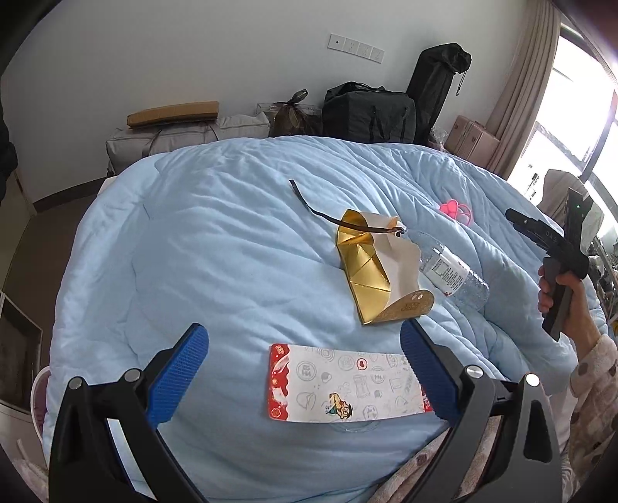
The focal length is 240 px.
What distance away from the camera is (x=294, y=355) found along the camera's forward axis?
19.2cm

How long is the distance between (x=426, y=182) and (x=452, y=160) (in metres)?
0.173

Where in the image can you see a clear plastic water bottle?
(452, 271)

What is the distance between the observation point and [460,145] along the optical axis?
1407mm

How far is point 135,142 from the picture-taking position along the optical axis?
0.659 meters

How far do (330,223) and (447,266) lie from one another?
0.645 ft

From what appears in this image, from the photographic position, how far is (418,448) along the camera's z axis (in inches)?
7.20

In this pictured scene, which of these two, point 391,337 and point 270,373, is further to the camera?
point 391,337

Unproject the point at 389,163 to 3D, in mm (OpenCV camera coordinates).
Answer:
(213, -243, 542)

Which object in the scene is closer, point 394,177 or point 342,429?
point 342,429

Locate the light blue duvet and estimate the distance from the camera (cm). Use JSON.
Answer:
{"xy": [216, 248], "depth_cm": 23.8}

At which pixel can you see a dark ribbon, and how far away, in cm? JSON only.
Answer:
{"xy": [351, 225], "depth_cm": 28.0}

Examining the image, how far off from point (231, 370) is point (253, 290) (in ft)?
0.255

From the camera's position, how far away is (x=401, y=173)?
0.534m

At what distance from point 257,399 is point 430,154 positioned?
2.343ft

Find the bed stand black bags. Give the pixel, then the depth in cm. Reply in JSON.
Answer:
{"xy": [370, 112], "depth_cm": 95.8}

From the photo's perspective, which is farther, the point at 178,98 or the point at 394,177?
the point at 178,98

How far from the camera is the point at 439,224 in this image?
1.237 feet

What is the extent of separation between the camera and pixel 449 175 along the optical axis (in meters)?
0.521

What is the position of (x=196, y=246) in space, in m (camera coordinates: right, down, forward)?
(-0.118, -0.013, 0.237)

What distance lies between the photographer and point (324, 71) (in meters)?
0.935
